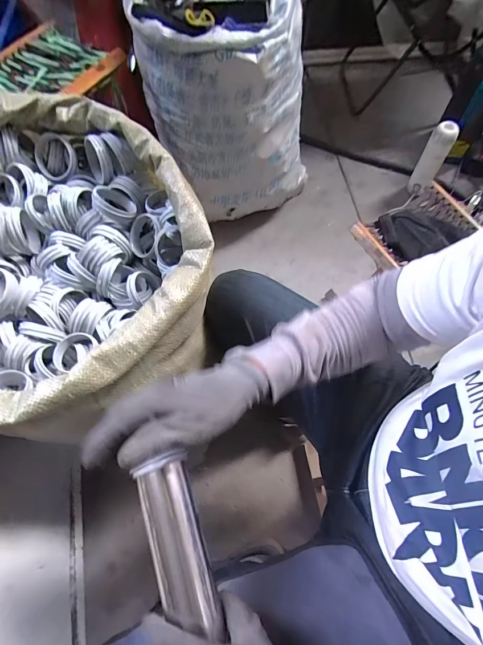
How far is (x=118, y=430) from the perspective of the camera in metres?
0.277

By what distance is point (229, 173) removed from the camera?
0.930 metres

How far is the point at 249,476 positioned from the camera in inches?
30.90

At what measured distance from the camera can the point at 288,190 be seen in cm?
114.4

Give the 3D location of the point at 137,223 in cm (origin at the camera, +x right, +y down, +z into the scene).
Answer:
(-14.8, -13.0, 50.3)

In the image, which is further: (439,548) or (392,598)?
(392,598)

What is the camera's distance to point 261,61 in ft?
2.631

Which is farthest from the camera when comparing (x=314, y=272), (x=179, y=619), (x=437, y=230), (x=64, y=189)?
(x=314, y=272)

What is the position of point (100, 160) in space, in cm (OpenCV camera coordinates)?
(-20.0, -21.8, 52.1)

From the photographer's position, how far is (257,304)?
49.5cm

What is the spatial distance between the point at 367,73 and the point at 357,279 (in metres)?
0.941

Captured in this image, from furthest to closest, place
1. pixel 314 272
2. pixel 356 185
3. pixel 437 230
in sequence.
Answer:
pixel 356 185 → pixel 314 272 → pixel 437 230

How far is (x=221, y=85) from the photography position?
2.652ft

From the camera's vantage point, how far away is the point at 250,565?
58.5cm

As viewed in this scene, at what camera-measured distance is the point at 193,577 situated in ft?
0.878

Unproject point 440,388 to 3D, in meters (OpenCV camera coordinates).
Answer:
(0.191, 0.066, 0.292)

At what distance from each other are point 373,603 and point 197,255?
0.469 meters

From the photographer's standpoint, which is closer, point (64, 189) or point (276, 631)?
point (276, 631)

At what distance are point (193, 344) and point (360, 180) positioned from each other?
41.66 inches

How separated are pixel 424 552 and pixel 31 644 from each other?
25.50 inches

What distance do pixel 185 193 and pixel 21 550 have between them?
62.5cm

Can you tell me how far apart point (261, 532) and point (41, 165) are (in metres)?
0.851

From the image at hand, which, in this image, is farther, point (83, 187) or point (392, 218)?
point (392, 218)
